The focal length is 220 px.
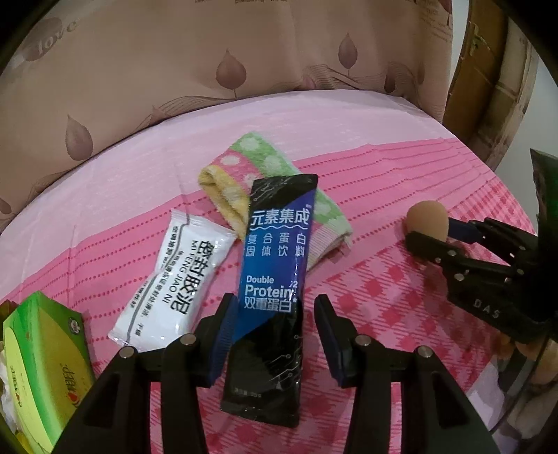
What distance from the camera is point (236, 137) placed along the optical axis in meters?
0.25

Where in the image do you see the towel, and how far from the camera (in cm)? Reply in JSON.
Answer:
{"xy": [256, 152], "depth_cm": 16.1}

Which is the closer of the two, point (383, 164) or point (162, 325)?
point (162, 325)

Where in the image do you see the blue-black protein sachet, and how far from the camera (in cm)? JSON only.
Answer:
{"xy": [275, 279], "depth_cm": 11.9}

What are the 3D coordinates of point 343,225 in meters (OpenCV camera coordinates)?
(0.048, -0.010, 0.145)

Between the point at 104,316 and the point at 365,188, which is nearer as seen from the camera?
the point at 104,316

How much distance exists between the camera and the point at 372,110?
325 millimetres

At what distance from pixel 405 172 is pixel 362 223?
0.12m

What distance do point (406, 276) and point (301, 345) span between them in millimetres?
107

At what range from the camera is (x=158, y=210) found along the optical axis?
185 millimetres

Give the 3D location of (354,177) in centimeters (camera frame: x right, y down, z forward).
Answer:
(8.5, -6.7, 21.2)

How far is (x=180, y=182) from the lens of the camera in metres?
0.21

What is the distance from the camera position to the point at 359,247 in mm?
165

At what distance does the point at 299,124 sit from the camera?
0.27 meters

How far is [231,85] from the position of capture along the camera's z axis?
0.954 feet

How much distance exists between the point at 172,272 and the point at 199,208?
0.238 ft

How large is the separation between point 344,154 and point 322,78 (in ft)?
0.83

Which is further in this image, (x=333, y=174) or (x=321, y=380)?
(x=333, y=174)

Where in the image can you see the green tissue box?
(42, 366)

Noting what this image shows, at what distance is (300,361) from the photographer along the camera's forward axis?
101mm
